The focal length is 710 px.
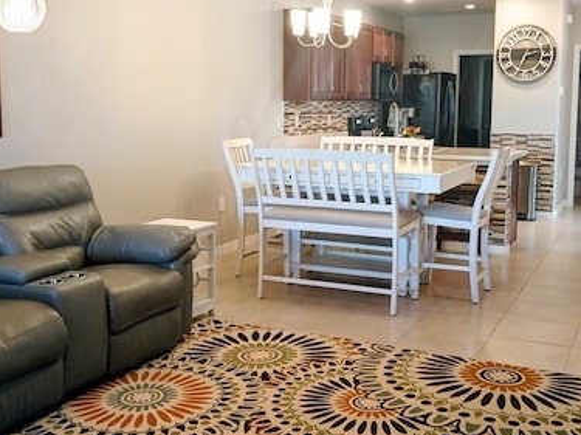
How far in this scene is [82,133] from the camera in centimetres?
440

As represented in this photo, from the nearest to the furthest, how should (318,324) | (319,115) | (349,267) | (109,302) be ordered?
1. (109,302)
2. (318,324)
3. (349,267)
4. (319,115)

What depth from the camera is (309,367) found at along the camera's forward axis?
3.45 metres

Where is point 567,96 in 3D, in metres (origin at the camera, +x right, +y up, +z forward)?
(3.30, 1.44, 8.21)

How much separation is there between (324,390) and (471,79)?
692cm

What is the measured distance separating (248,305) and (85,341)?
1.58 meters

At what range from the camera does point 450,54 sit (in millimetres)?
9239

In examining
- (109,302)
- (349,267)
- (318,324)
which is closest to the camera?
(109,302)

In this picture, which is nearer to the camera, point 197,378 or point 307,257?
point 197,378

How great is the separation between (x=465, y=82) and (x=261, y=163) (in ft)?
17.9

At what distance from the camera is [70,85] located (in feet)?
14.1

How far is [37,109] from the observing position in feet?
13.4

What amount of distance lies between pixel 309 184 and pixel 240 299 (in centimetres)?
89

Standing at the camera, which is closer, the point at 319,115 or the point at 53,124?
the point at 53,124

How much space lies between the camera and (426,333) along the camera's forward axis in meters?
3.94

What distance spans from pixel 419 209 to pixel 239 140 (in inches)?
63.1

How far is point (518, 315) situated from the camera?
4.27 m

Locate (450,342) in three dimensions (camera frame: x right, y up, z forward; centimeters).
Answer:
(85, -67, 378)

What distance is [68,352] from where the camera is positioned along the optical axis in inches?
118

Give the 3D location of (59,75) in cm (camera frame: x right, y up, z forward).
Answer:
(-136, 84, 420)

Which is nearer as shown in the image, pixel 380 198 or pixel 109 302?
pixel 109 302

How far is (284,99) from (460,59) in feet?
11.8

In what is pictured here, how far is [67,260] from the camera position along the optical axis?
11.2 ft
